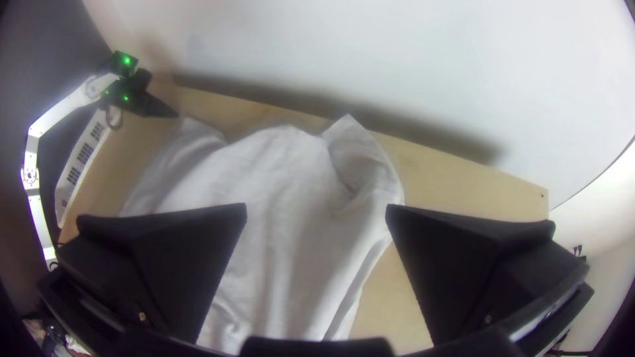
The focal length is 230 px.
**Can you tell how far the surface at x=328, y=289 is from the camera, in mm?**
261 mm

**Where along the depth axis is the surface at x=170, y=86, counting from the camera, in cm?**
58.7 cm

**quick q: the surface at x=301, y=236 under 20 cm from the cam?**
No

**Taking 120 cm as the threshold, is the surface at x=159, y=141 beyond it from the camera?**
No

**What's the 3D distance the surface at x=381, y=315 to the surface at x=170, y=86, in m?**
0.775 m

